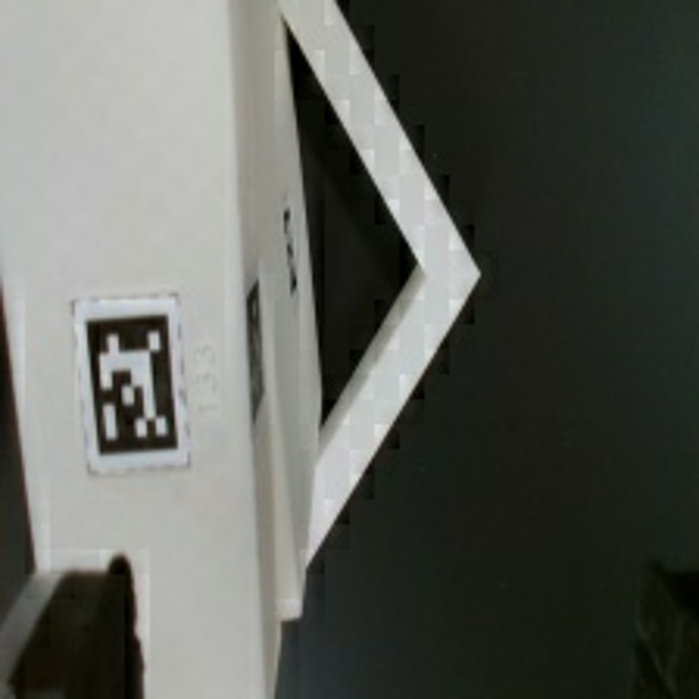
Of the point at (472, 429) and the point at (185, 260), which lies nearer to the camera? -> The point at (185, 260)
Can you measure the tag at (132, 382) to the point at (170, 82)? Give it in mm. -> 41 mm
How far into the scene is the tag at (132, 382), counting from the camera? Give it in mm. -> 119 mm
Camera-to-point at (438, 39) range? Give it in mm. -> 265 mm
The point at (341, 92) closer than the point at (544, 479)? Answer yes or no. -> Yes
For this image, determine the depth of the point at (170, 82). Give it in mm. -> 110 mm
